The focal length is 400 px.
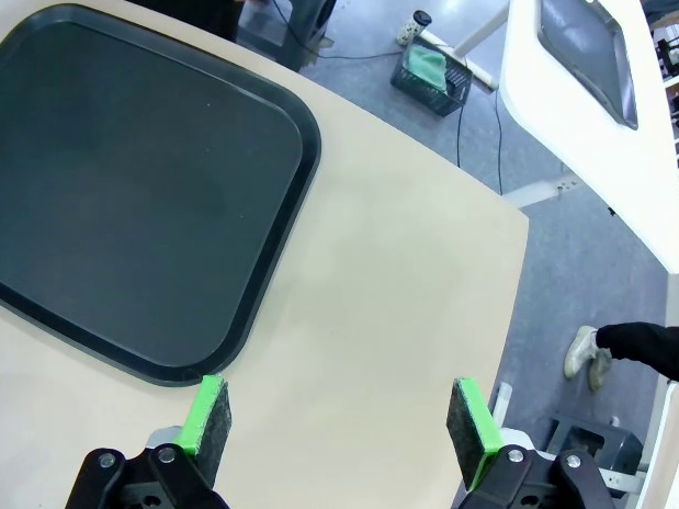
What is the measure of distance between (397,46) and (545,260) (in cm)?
114.9

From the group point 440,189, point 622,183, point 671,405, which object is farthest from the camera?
point 671,405

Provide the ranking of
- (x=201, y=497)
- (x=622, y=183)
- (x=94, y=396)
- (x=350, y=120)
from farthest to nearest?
(x=622, y=183) > (x=350, y=120) > (x=94, y=396) > (x=201, y=497)

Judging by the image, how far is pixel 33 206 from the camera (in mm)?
249

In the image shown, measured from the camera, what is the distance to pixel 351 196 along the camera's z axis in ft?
1.163

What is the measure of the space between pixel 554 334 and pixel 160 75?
178.3cm

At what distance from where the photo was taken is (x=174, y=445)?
0.286ft

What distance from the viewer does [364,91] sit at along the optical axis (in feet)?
4.668

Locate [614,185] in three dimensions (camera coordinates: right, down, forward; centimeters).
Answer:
(46.0, -11.8, 54.2)

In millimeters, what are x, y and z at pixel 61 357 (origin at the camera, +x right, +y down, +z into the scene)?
(-215, 78, 245)

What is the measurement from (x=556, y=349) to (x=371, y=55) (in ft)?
4.943

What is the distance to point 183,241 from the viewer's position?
0.292m

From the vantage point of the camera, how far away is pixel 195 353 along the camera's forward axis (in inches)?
11.07

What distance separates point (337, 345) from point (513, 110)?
0.391 meters

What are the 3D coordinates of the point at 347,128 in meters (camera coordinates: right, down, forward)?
(0.007, -0.120, 0.364)

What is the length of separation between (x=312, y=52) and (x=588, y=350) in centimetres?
174.0

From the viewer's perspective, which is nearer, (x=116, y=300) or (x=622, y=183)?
(x=116, y=300)

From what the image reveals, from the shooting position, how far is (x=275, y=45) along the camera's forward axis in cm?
126.6

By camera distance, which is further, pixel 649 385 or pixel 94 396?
pixel 649 385

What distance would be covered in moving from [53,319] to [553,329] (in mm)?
1811

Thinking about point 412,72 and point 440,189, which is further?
point 412,72

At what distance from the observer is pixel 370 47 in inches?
57.59

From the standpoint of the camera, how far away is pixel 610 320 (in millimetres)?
1785
